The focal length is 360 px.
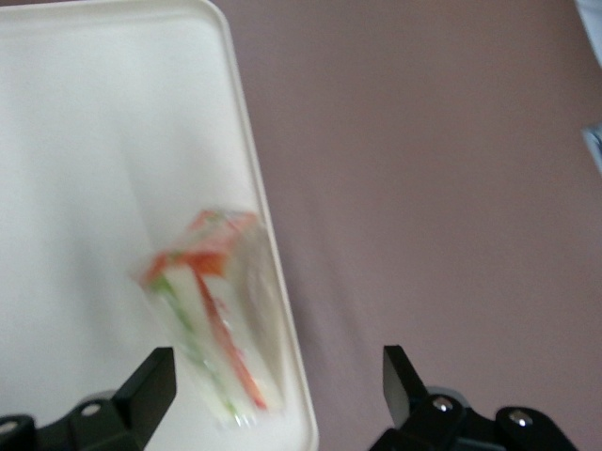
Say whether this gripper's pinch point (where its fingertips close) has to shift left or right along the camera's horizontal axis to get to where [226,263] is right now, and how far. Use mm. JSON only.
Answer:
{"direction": "left", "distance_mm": 33}

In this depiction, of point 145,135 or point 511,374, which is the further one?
point 511,374

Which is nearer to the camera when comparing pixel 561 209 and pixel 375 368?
pixel 375 368

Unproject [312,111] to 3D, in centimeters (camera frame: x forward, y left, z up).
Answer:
(30.3, -0.6, 9.6)

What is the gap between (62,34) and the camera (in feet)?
0.912

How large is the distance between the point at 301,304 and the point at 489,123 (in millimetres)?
237

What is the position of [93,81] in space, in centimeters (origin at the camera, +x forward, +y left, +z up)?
(27.6, 16.3, 11.2)

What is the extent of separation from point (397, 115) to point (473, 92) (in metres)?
0.081

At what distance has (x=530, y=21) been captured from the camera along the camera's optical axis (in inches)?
13.89

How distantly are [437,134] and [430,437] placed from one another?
0.284 m

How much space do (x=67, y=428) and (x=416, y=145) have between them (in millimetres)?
299

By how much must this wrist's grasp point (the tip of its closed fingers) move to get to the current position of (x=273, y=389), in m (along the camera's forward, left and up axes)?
(0.092, 0.012, -0.059)

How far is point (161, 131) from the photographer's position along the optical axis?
0.916 ft

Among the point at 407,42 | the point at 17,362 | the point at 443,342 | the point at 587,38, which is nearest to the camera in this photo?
the point at 17,362

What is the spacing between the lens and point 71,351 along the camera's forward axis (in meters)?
0.248

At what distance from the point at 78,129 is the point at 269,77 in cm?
15.3

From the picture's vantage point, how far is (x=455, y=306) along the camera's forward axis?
0.301 metres

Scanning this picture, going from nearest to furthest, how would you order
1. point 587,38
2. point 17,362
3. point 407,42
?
point 17,362, point 407,42, point 587,38

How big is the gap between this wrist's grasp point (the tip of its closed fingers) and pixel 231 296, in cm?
5.4

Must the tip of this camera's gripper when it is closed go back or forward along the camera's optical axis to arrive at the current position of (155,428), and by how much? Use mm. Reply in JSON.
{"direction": "back", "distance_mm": 33}

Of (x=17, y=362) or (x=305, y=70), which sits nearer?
(x=17, y=362)

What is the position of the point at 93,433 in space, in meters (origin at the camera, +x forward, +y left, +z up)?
(0.085, 0.050, -0.049)

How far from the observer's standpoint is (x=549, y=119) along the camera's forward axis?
0.341 metres

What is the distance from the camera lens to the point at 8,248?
25.1cm

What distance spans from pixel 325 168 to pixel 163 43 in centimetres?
16.6

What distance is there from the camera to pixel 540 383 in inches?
11.95

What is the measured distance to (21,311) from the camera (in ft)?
0.809
